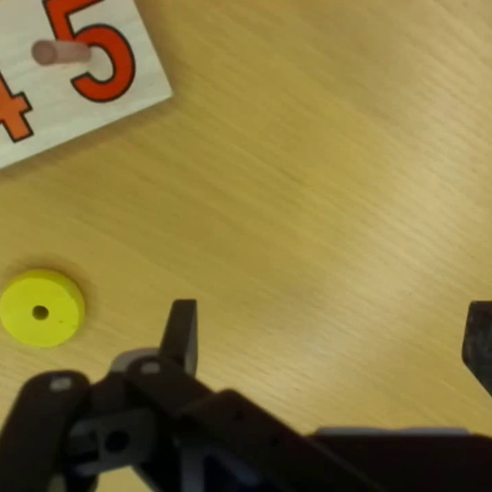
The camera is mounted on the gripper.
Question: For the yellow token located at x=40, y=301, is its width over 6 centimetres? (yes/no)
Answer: no

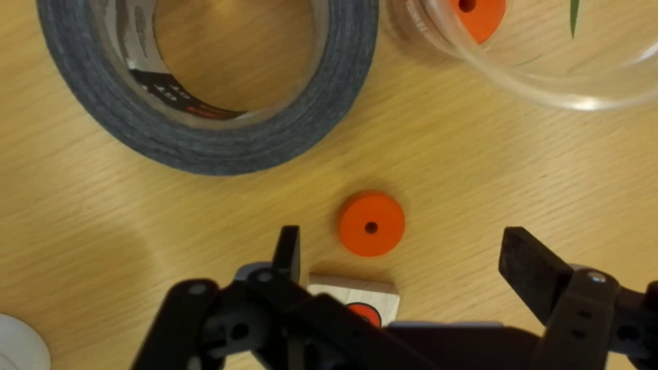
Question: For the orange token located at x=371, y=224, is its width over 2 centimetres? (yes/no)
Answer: yes

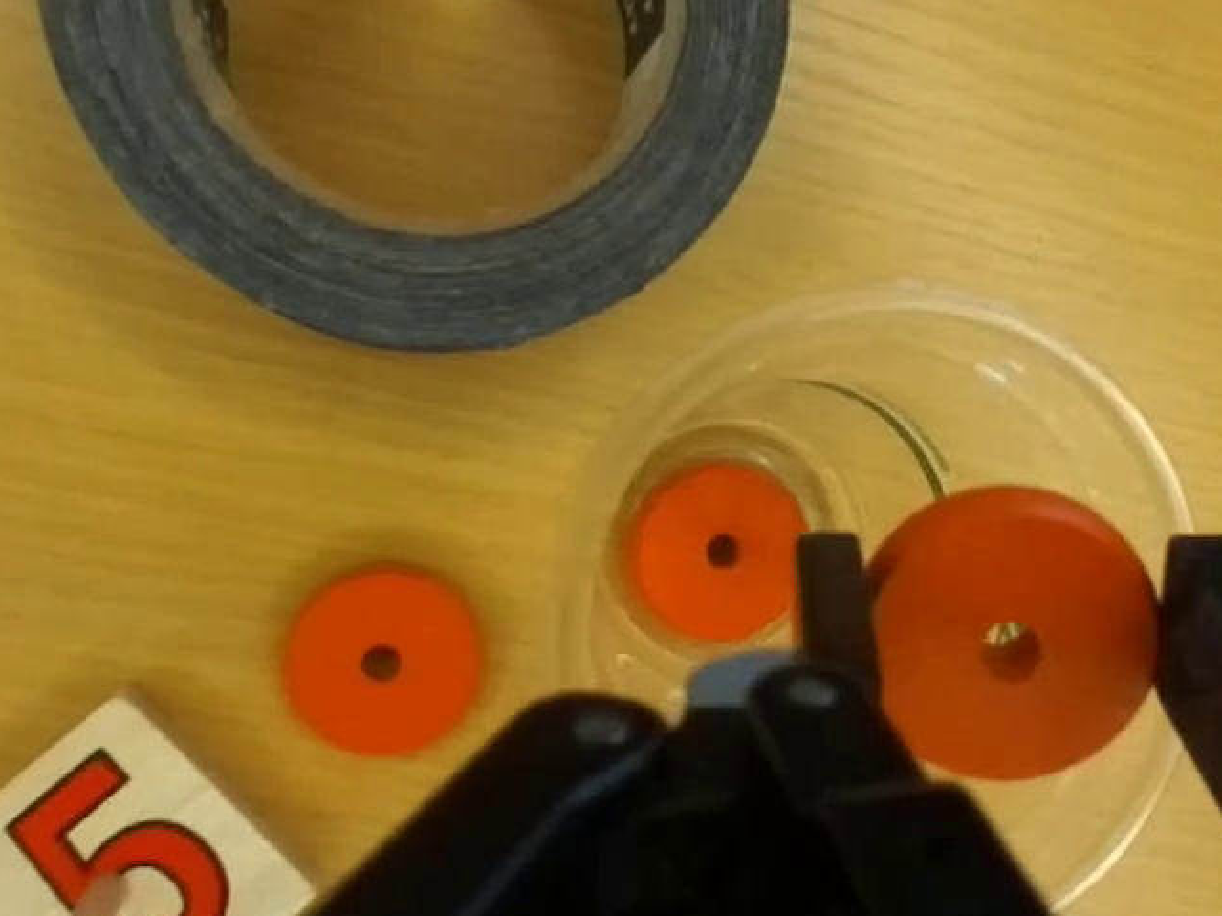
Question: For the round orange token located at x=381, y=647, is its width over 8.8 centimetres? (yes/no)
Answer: no

